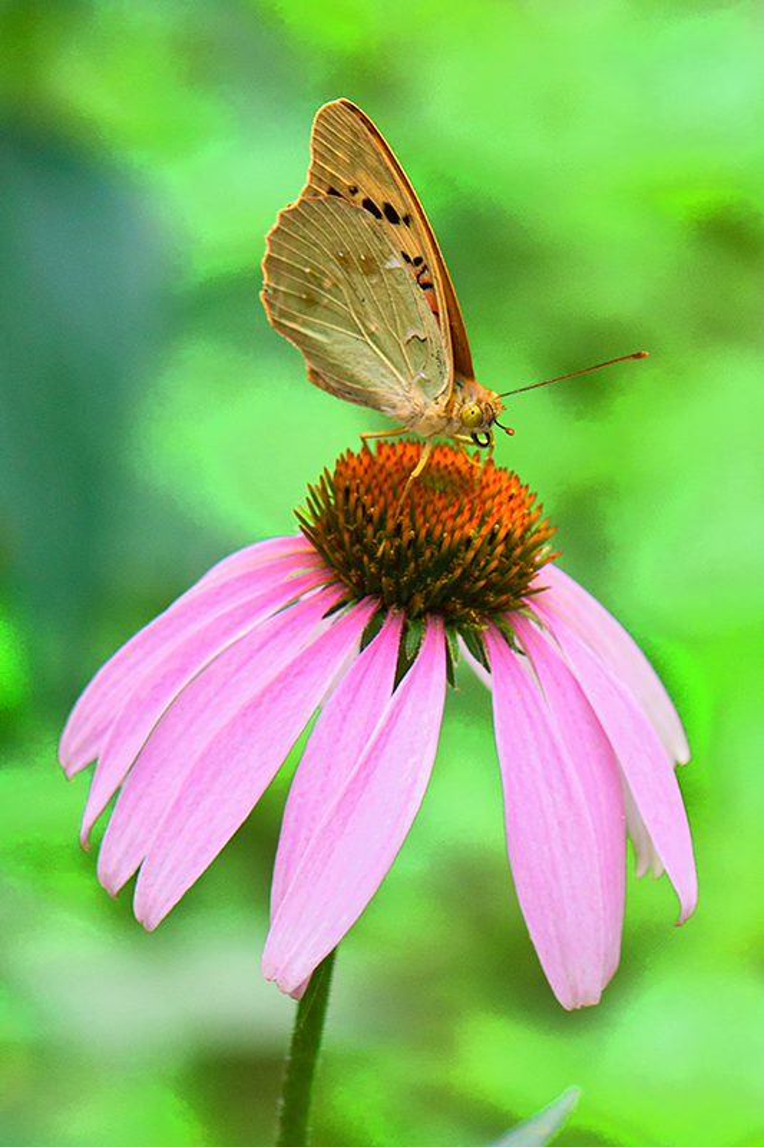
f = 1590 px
depth at the butterfly near (373, 291) ... 20.2 cm
distance from camera to the orange and brown disc florets near (429, 535) ... 19.6 cm
gripper opening for the orange and brown disc florets near (429, 535) ... 3.1 cm
